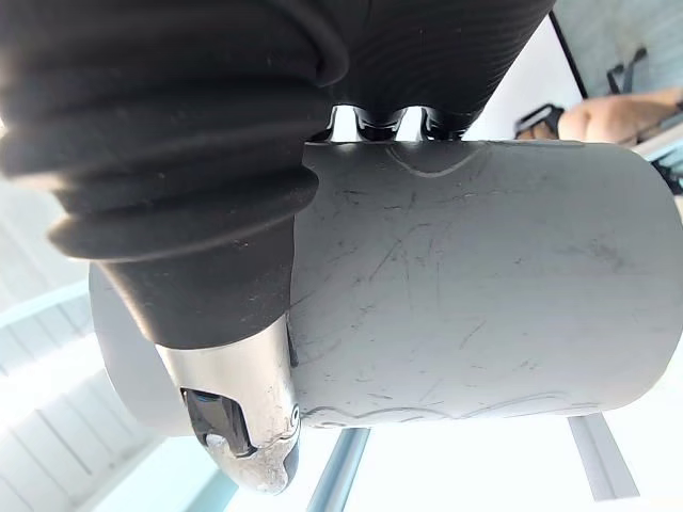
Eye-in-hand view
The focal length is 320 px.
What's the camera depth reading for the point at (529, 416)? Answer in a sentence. Its depth is about 91 millimeters.
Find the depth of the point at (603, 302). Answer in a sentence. Its depth is about 81 millimeters.
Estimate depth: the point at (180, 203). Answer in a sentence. The point at (180, 203) sits about 46 millimeters away.
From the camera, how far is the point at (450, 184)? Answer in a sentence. The point at (450, 184) sits about 79 millimeters away.
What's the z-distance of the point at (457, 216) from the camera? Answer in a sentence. That's 77 millimeters.
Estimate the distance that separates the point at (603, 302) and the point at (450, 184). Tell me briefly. 49 millimeters
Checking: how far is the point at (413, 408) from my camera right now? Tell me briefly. 85 millimeters, roughly.
